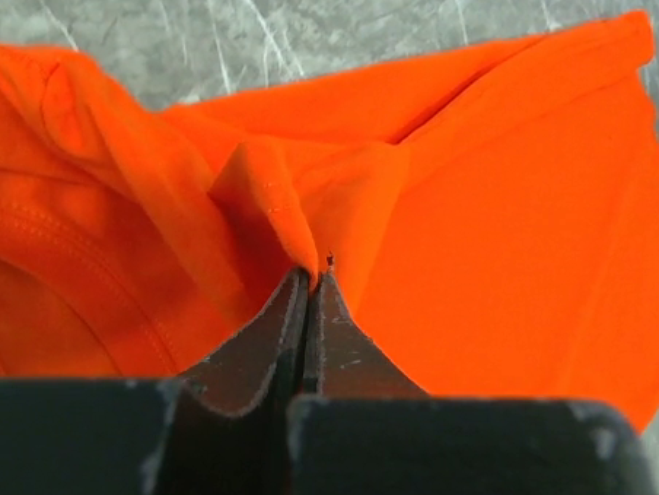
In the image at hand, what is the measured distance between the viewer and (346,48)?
0.331 meters

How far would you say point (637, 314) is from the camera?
0.487 meters

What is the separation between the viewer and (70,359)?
0.730 ft

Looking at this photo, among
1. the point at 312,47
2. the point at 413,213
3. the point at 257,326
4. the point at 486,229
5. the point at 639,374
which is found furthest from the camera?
the point at 639,374

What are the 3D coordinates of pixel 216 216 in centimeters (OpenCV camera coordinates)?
(-4.0, -1.1, 20.2)

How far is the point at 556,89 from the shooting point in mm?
441

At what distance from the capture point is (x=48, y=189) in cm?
21.9

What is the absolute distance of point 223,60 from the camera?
282 mm

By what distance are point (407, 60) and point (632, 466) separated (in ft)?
1.132

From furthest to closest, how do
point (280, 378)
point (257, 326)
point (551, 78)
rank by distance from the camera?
1. point (551, 78)
2. point (257, 326)
3. point (280, 378)

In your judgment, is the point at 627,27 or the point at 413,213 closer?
the point at 413,213

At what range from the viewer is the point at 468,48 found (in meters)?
0.387

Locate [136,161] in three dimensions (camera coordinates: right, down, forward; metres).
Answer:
(-0.070, -0.031, 0.205)

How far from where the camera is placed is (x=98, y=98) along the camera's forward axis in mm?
208

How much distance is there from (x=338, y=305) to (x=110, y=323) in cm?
14.4

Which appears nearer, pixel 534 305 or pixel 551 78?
pixel 534 305

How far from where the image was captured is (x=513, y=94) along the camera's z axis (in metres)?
0.404

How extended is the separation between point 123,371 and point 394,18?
0.266 meters

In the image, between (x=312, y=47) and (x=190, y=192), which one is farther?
(x=312, y=47)

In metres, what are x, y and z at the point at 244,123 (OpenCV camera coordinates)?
(-0.042, -0.061, 0.277)

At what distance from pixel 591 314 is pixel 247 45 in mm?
329

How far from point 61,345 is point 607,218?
1.404 feet

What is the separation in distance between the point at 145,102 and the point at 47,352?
11.4 centimetres
